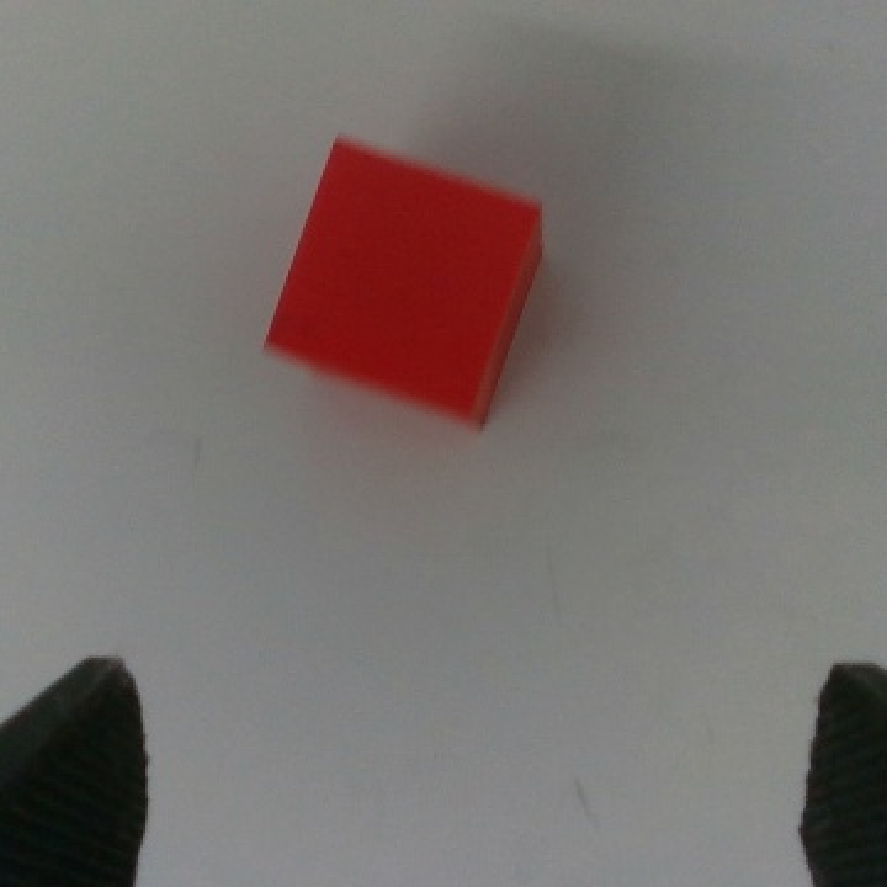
Operator: How far away is the red cube from the hand's fingertips?
Robot: approx. 15.4 cm
